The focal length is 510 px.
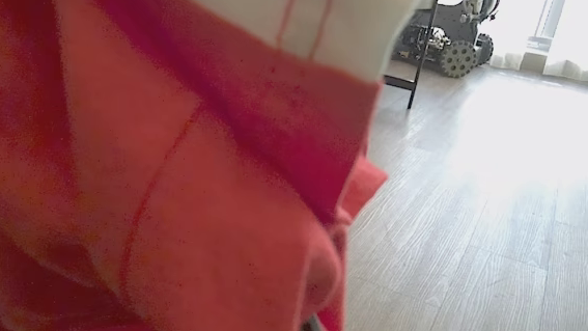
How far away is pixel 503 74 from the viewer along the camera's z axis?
350.6cm

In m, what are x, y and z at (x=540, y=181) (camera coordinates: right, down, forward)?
(0.801, 0.056, 1.744)

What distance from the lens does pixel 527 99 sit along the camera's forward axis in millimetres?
2853

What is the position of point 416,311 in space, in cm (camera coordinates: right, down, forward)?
(23.5, 28.5, 100.1)

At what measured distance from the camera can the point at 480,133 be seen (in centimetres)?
217.6

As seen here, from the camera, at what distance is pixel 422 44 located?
10.940 ft

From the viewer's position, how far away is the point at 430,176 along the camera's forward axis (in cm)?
166.1

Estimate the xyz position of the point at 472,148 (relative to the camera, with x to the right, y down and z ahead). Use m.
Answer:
(0.657, -0.056, 1.978)

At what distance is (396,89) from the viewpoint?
8.675 ft

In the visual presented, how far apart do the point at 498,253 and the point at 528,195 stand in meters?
0.434

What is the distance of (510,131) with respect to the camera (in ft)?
7.408

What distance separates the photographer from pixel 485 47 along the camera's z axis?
11.265ft

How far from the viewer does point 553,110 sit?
2.685 metres

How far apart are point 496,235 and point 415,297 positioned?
16.16 inches

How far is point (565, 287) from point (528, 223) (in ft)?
1.015
